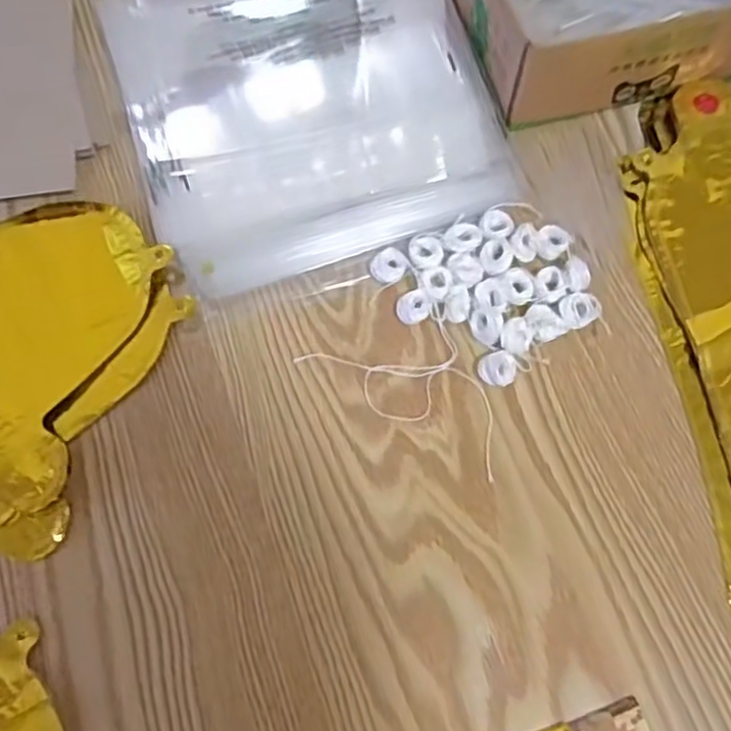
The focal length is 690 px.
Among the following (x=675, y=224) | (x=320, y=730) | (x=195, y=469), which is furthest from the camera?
(x=675, y=224)

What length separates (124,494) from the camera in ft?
1.188

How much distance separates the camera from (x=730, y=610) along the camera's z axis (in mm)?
346

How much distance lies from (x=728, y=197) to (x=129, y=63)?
38.8 cm

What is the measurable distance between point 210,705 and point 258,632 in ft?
0.128

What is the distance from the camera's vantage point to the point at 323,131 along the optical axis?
0.431 m

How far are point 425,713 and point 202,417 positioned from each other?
18.8cm

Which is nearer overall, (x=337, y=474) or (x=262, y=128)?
(x=337, y=474)

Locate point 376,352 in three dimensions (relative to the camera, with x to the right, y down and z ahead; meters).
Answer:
(0.006, -0.007, 0.390)

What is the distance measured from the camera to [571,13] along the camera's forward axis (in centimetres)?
45.1

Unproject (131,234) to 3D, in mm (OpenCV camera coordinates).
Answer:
(-139, -78, 408)

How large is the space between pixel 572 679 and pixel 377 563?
109 mm

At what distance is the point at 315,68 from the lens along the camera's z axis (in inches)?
17.58

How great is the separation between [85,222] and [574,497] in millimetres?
325

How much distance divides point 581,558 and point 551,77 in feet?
0.881

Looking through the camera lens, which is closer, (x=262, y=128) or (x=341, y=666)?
(x=341, y=666)

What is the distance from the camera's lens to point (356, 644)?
338 millimetres

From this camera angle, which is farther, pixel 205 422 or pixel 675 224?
pixel 675 224

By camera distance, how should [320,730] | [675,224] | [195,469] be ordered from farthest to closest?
[675,224] → [195,469] → [320,730]

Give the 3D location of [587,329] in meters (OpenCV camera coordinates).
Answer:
(0.129, -0.021, 0.398)

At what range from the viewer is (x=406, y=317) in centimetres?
39.1

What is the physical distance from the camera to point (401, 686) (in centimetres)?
33.2

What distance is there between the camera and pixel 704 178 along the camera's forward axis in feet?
1.381
